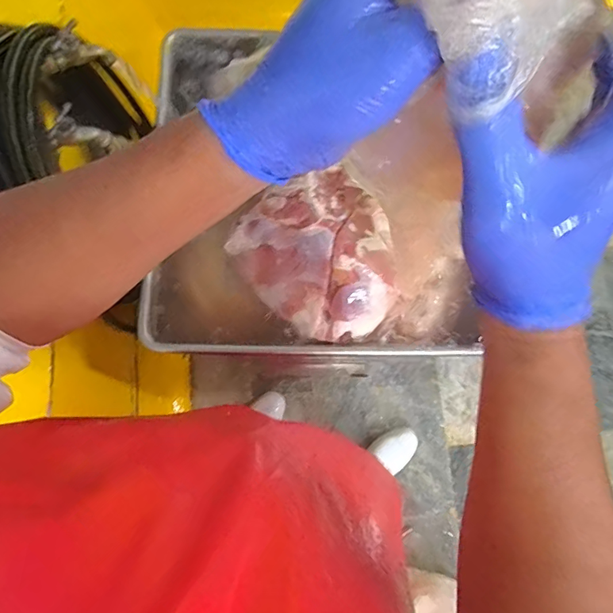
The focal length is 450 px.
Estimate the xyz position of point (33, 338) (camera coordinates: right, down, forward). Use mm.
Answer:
(-182, 22, 302)

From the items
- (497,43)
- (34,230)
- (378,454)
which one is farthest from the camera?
(378,454)

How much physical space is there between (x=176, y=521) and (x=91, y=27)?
3.836ft

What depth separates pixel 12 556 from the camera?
0.17 meters

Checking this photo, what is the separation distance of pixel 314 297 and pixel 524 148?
61.6 centimetres

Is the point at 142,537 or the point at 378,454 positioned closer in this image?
the point at 142,537

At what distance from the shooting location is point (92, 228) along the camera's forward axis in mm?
250

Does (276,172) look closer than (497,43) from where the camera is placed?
No

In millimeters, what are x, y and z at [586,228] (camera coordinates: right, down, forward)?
(122, -34, 197)

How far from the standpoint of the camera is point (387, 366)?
4.733 ft

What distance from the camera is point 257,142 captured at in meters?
0.21

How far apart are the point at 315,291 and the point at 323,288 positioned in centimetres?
1.7

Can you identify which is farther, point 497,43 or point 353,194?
point 353,194

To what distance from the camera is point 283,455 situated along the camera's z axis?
0.34 metres

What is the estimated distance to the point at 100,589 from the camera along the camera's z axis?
0.17 m

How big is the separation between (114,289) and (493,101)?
0.24 m

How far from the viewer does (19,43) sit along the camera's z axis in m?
0.64

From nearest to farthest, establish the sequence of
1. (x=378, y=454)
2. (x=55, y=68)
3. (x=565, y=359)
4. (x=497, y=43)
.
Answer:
(x=497, y=43) → (x=565, y=359) → (x=55, y=68) → (x=378, y=454)

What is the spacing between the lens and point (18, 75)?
62.6 cm

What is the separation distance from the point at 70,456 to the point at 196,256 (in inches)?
26.41

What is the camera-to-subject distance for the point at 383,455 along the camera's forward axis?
1.32 metres

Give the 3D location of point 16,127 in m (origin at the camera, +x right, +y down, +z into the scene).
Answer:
(-0.417, -0.257, 0.651)

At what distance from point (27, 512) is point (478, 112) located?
0.784 feet
